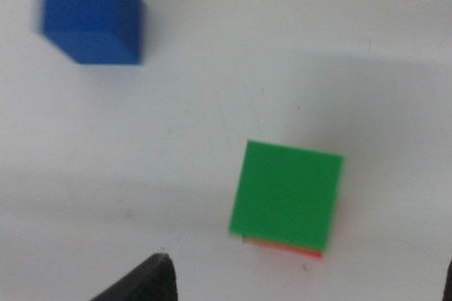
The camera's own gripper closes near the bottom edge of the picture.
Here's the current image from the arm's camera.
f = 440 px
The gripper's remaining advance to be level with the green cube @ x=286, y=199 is 0.099 metres.
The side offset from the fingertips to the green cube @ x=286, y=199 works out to 0.006 metres left.
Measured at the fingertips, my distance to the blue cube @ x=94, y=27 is 0.244 metres.
